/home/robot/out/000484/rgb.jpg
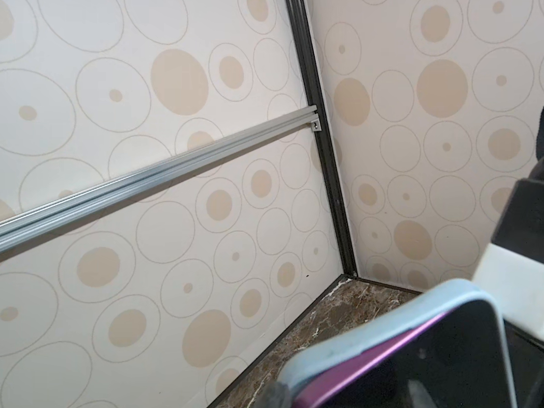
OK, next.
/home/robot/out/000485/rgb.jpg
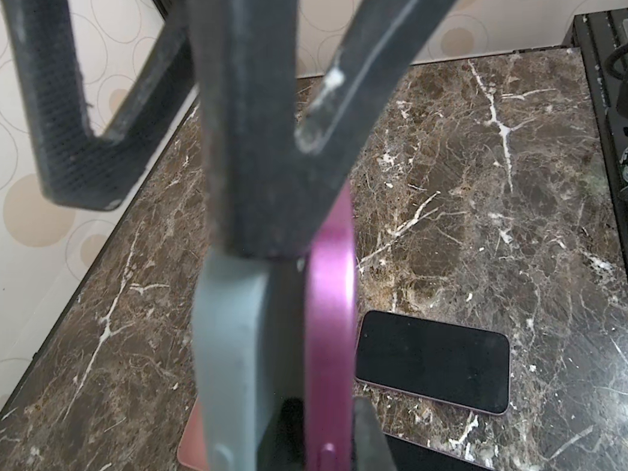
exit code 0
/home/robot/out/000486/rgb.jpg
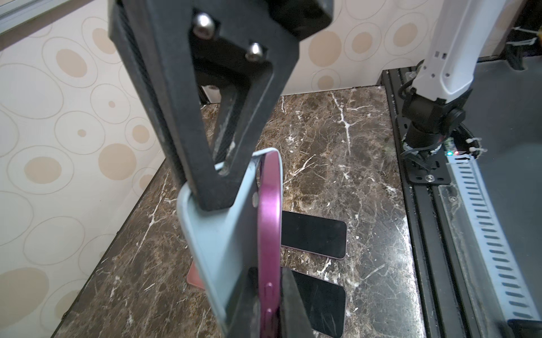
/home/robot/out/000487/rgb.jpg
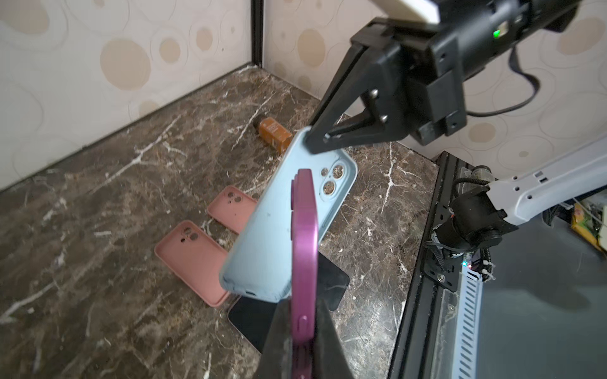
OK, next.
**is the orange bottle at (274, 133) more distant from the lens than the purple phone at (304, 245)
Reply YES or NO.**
YES

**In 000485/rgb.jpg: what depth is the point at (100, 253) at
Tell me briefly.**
Close to 0.676 meters.

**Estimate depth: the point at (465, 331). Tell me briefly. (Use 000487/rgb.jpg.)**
The depth is 0.380 meters.

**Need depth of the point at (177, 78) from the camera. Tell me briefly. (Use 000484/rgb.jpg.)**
Roughly 0.671 meters.

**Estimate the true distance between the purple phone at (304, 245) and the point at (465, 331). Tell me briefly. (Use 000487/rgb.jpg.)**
roughly 0.488 meters

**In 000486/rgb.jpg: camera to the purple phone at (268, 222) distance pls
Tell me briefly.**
Looks like 0.061 meters.

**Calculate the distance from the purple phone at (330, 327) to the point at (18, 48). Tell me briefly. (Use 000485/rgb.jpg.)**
Best guess: 0.076 meters.

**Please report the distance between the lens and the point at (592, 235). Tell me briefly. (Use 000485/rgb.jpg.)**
The point at (592, 235) sits about 0.422 meters away.

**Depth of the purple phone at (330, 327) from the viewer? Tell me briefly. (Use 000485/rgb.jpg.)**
The camera is 0.063 meters from the purple phone at (330, 327).

